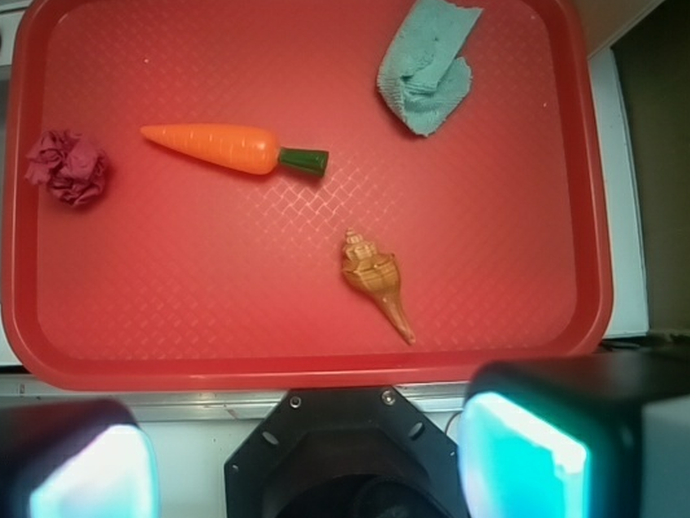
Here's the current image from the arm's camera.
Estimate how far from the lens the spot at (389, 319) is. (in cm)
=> About 28.0cm
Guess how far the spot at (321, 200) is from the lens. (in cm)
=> About 29.0cm
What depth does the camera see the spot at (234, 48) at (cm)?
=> About 29.4cm
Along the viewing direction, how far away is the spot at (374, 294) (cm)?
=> About 26.7cm
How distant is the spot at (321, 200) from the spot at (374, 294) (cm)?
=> About 7.4cm
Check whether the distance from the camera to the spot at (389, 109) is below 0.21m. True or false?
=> False
